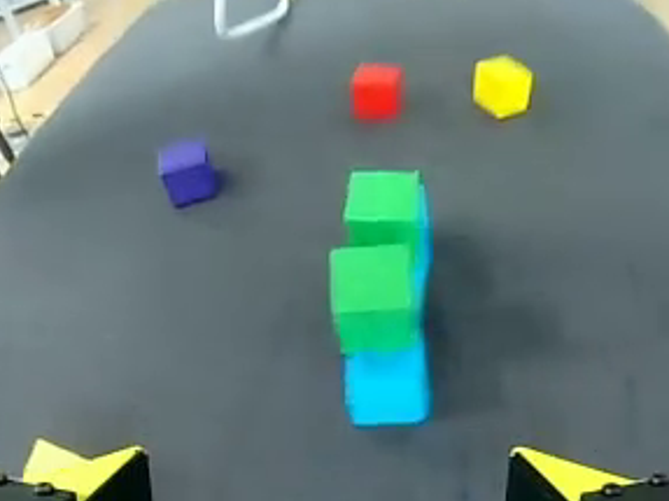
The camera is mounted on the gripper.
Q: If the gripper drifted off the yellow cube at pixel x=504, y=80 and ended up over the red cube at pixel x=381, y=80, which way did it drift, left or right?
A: Left.
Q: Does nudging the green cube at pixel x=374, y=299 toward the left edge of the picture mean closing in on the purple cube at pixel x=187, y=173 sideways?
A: Yes.
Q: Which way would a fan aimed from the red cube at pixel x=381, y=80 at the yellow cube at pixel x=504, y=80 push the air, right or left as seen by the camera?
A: Right.
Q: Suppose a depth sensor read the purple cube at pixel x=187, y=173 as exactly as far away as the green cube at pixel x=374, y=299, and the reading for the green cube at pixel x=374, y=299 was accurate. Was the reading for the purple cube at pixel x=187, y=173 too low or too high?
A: Too low.
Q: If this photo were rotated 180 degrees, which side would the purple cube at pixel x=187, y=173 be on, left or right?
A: Right.
